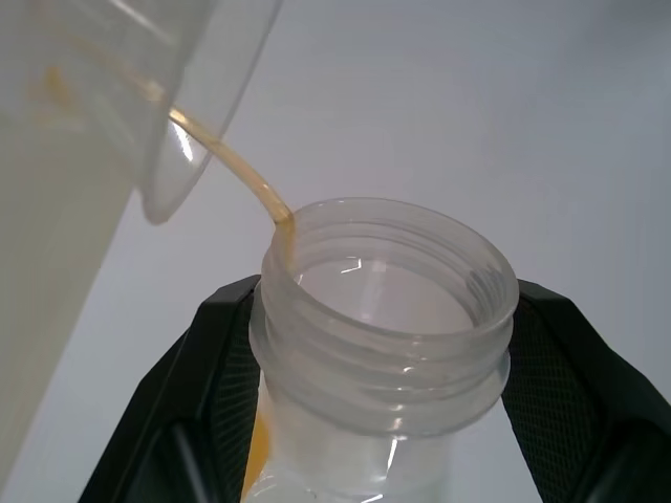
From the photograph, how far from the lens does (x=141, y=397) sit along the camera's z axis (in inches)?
2.49

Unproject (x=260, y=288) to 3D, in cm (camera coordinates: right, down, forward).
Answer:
(-1.4, 0.7, 8.2)

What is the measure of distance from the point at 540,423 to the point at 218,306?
0.06m

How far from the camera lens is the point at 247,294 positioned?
81 mm

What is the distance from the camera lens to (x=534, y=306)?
76 millimetres

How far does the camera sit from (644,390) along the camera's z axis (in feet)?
0.20

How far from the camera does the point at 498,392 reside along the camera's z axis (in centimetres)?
8.0

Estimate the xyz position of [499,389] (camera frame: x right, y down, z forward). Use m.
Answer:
(0.033, 0.027, 0.080)

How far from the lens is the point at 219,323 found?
72 millimetres

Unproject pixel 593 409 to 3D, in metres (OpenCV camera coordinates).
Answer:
(0.039, 0.024, 0.061)

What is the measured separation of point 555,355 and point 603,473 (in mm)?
18

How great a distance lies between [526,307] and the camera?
77 mm

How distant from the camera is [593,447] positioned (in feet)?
0.20

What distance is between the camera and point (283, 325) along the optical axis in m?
0.07
